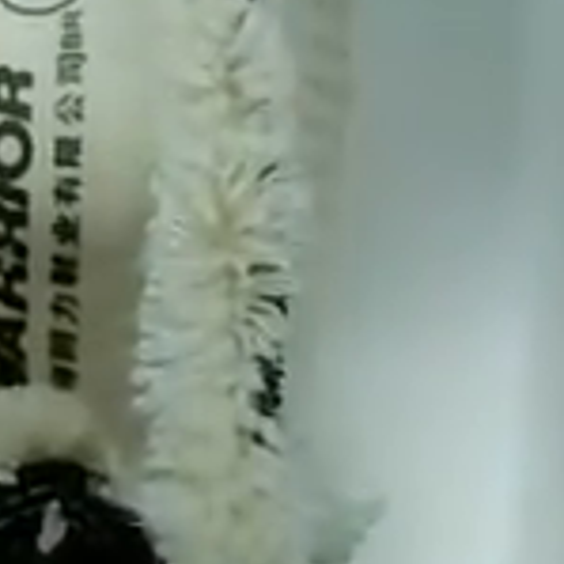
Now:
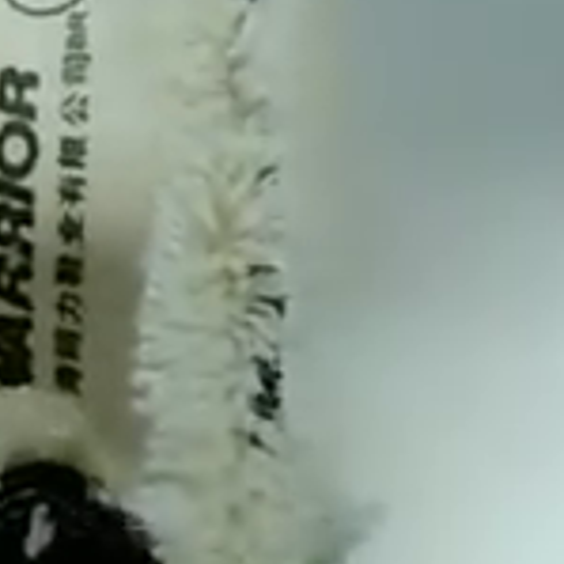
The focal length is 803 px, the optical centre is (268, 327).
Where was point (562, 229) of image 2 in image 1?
[411, 224]
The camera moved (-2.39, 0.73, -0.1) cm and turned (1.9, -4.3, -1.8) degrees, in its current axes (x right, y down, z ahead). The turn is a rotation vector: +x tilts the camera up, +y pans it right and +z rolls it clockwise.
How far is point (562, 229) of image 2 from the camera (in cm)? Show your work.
Same point in image 1: (411, 224)
Lens distortion: too large to triangulate
Estimated depth ~ 19.2 cm
